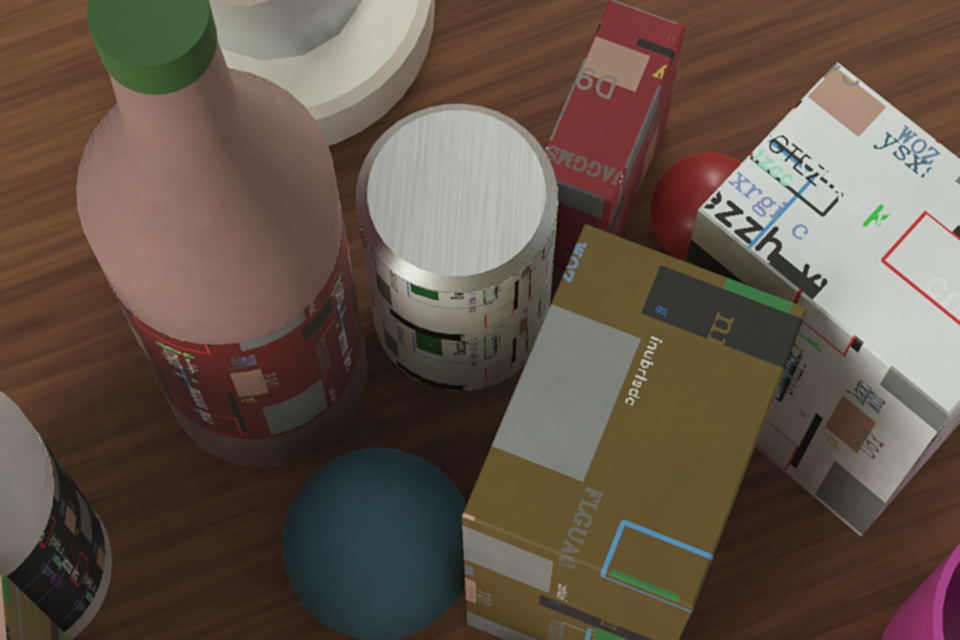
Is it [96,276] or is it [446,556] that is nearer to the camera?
[446,556]

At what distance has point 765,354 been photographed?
0.65 m

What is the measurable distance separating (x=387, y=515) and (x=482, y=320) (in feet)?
0.24

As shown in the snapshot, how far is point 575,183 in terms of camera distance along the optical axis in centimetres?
75.7

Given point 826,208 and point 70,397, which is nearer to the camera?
point 826,208

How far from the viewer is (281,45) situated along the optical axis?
0.82 metres

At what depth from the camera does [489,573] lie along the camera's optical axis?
2.275 ft

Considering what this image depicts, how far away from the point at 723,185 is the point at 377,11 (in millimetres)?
210

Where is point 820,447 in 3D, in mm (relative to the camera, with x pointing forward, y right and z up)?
(760, 117, -44)

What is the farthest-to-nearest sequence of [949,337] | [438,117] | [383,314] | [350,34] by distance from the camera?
[350,34] → [383,314] → [438,117] → [949,337]

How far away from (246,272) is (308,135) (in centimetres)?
4.5

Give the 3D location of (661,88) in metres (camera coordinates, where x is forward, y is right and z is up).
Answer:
(0.775, 0.064, 0.081)

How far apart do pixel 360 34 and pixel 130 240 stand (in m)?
0.23

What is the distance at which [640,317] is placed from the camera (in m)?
0.65

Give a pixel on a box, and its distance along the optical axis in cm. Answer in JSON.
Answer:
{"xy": [612, 122], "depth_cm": 76.5}

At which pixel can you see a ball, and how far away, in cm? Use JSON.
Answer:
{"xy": [376, 544], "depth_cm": 73.7}

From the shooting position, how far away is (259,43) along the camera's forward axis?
81.3 centimetres

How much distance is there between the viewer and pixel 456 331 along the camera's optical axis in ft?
2.46

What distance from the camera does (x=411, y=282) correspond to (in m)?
0.71
